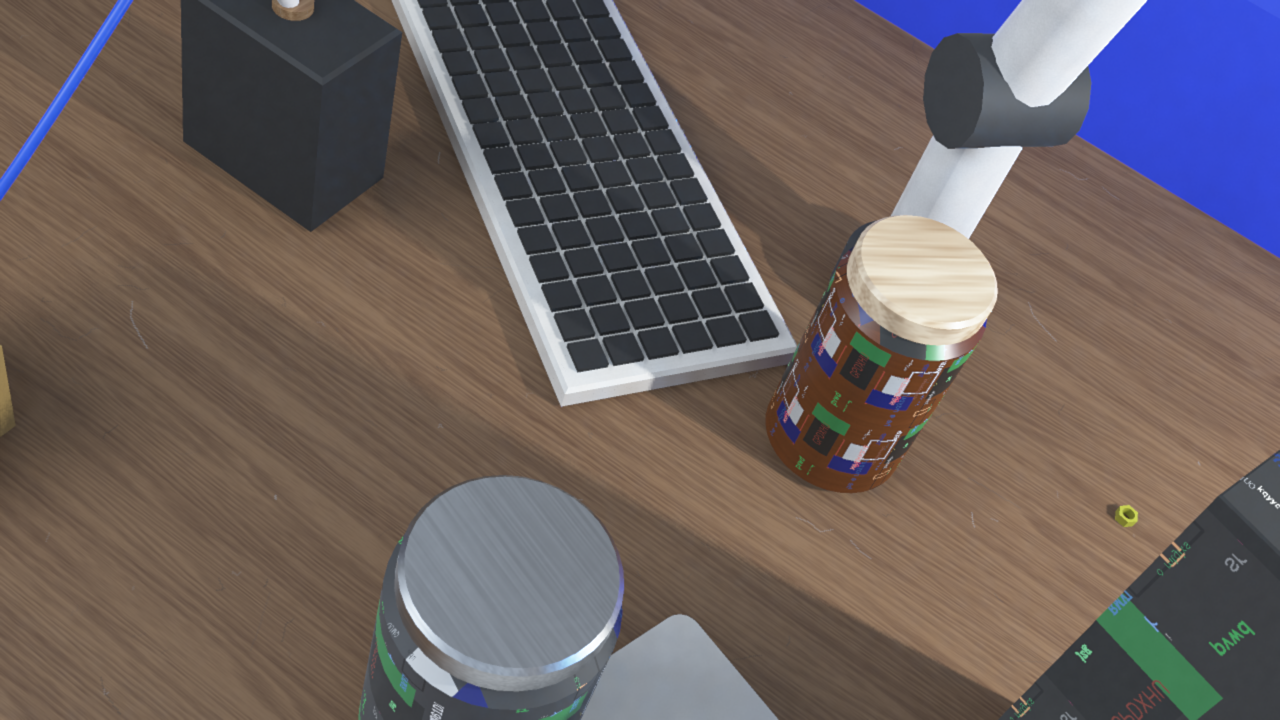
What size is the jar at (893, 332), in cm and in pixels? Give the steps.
Real span: about 14.1 cm
Endpoints: (817, 486), (947, 226)
Span in pixels = sqrt((947 - 817)^2 + (486 - 226)^2) = 291 px
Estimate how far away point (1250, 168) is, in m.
0.882
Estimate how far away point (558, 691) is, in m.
0.494
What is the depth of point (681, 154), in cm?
81.5
